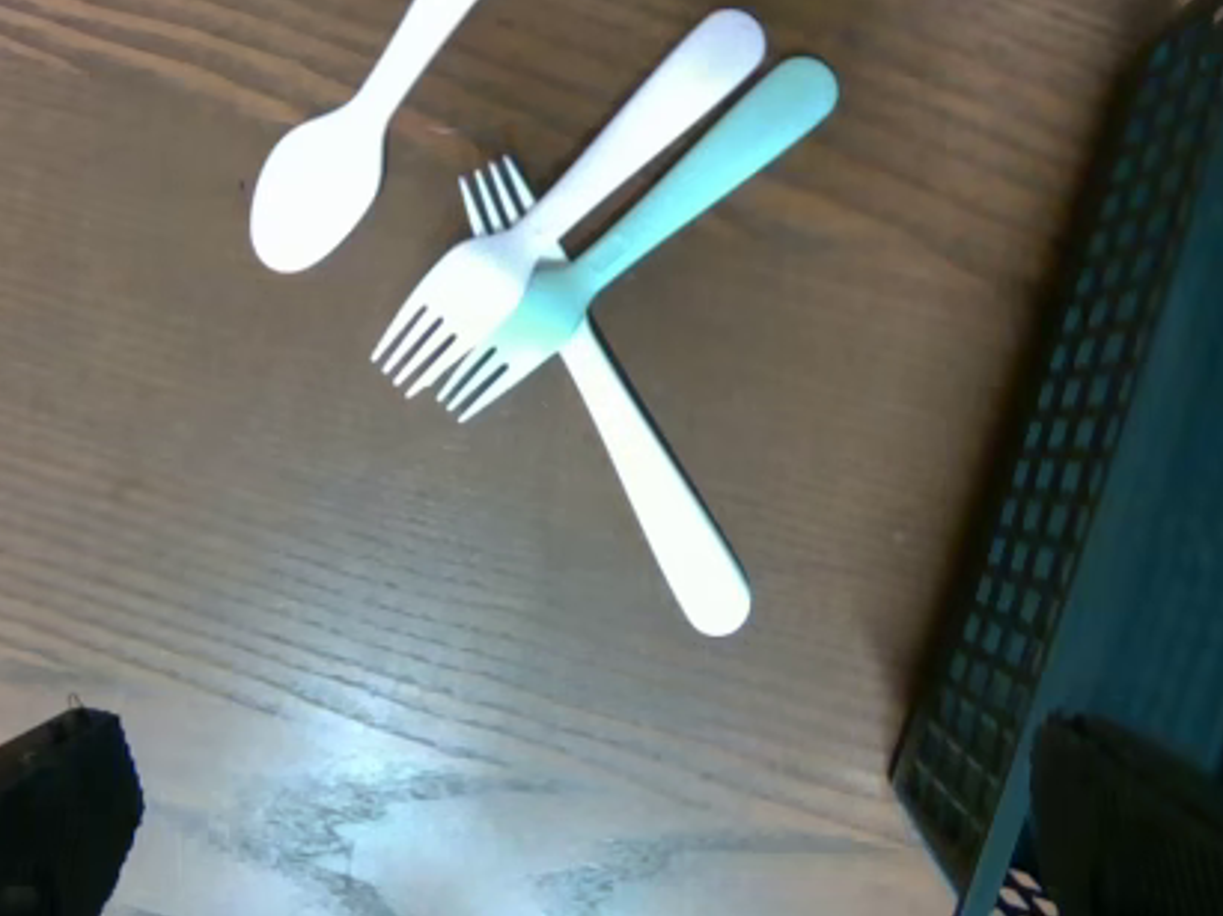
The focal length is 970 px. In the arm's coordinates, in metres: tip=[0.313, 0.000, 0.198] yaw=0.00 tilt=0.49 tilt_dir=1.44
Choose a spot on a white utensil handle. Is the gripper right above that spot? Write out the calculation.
White utensil handle: pixel (688, 542)
Where the gripper would land: (521, 548)
Gap right in the picture: about 0.053 m
Gap up in the picture: about 0.002 m
Picture right, in the arm's axes = (cos(yaw), sin(yaw)) = (cos(0.00), sin(0.00)) = (1.000, 0.000)
Picture up, in the arm's axes = (-sin(yaw), cos(yaw)) = (0.000, 1.000)
Move = gap right * picture right + gap up * picture up = 0.053 * (1.000, 0.000) + 0.002 * (0.000, 1.000) = (0.053, 0.002) m
New position = tip + move = (0.313, 0.000) + (0.053, 0.002) = (0.366, 0.002) m
Length of the move = sqrt(0.053^2 + 0.002^2) = 0.053 m
Lined up (within 0.02 m)? 0.053 >= 0.02, so no
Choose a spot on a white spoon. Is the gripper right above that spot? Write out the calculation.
White spoon: pixel (316, 185)
Where the gripper would land: (521, 548)
Gap right in the picture: about -0.063 m
Gap up in the picture: about 0.111 m
Picture right, in the arm's axes = (cos(yaw), sin(yaw)) = (cos(0.00), sin(0.00)) = (1.000, 0.000)
Picture up, in the arm's axes = (-sin(yaw), cos(yaw)) = (0.000, 1.000)
Move = gap right * picture right + gap up * picture up = -0.063 * (1.000, 0.000) + 0.111 * (0.000, 1.000) = (-0.063, 0.111) m
New position = tip + move = (0.313, 0.000) + (-0.063, 0.111) = (0.250, 0.111) m
Length of the move = sqrt((-0.063)^2 + 0.111^2) = 0.128 m
Lined up (within 0.02 m)? 0.128 >= 0.02, so no
